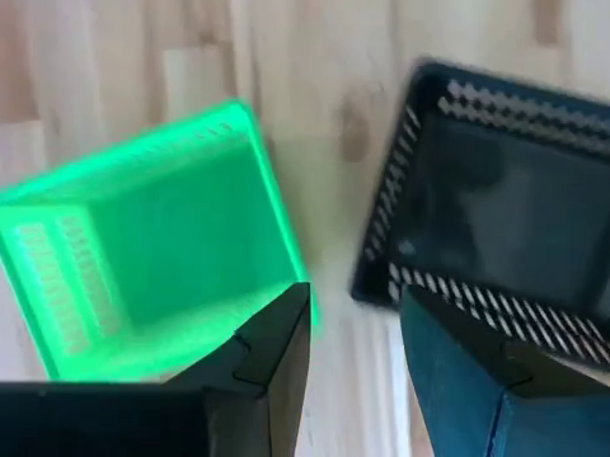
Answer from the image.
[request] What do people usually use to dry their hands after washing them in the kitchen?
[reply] A kitchen towel.
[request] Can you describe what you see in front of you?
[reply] I'm looking down at a light wooden surface with a bright green plastic basket on the left and a black plastic basket on the right. Both look empty, and my dark gripper fingers show at the bottom of the view.
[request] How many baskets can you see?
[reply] Two baskets.
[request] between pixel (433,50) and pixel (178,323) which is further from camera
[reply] pixel (178,323)
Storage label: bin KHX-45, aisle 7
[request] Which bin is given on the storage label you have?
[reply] Bin KHX-45.
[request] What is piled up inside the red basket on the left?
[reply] The basket on the left is green, not red, and it looks empty.
